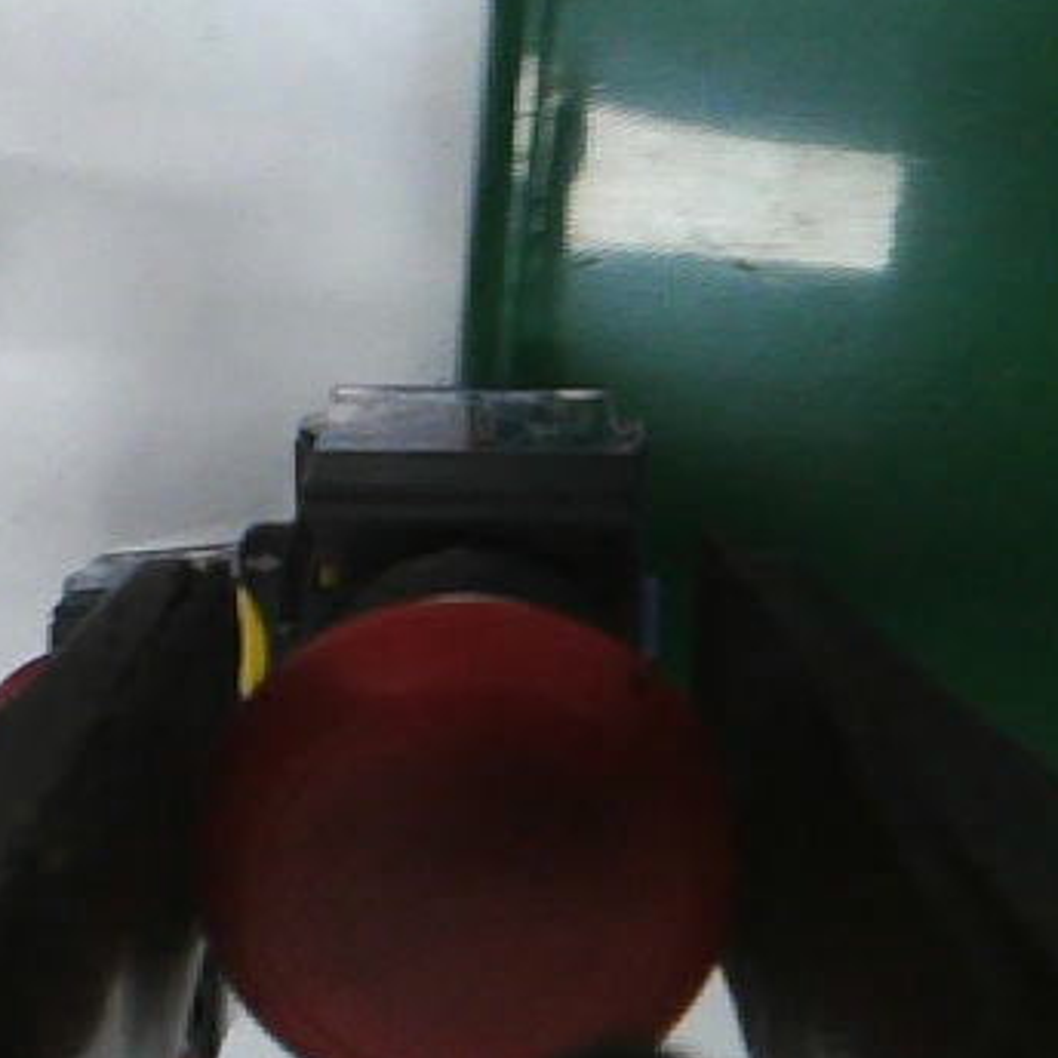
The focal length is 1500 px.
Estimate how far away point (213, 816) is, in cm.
10.6
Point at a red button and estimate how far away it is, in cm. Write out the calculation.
Pixel: (472, 844)
Edges: (204, 853), (730, 853)
Apparent span = 730 - 204 = 526 px
True span ≈ 3.7 cm
Depth = focal length × true span / apparent span = 1500 × 3.7 / 526 = 10.6 cm
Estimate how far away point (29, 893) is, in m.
0.075
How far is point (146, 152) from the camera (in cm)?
28.6
